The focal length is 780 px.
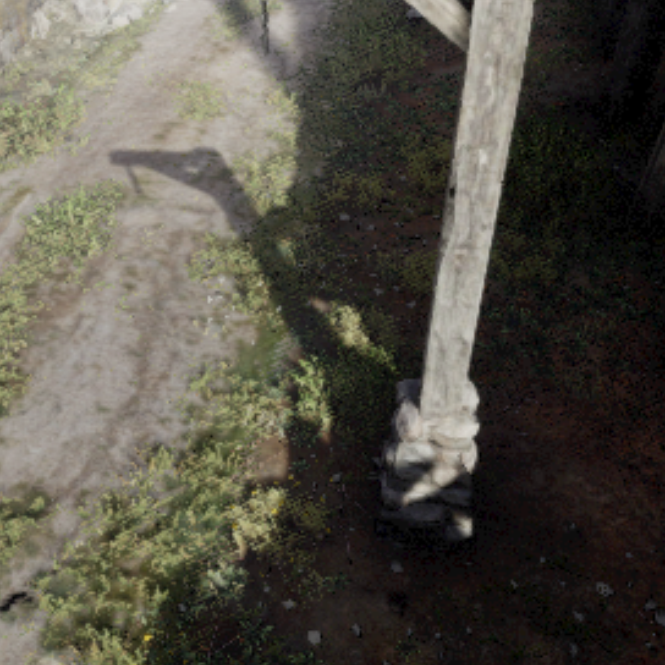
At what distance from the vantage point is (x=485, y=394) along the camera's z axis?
7781mm

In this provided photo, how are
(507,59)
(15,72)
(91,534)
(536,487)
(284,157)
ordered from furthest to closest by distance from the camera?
(15,72) → (284,157) → (536,487) → (91,534) → (507,59)

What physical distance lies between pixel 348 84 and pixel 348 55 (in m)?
0.87

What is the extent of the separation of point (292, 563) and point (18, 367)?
138 inches

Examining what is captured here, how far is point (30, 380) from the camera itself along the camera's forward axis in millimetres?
7540

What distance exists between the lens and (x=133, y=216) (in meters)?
9.67

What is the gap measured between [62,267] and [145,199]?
162cm

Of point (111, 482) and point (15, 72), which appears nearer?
point (111, 482)

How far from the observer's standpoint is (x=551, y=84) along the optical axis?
12358mm

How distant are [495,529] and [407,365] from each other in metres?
1.93

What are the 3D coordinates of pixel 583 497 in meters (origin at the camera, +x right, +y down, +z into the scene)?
(2.00, 1.35, 6.95)

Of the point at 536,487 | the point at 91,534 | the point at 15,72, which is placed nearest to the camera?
the point at 91,534

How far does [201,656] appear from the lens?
18.7 feet

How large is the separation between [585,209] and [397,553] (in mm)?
5208

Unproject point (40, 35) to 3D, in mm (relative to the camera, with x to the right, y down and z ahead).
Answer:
(-5554, -5627, 13924)

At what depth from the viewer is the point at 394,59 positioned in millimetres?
12630

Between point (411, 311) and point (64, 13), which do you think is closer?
point (411, 311)

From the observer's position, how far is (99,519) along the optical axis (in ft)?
20.9

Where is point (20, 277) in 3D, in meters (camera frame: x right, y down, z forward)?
(-3.69, -0.65, 8.73)

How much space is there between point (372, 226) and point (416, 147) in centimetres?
178

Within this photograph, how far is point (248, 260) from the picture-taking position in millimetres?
9069

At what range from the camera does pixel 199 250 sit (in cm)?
912

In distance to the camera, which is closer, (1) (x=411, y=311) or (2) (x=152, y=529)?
(2) (x=152, y=529)
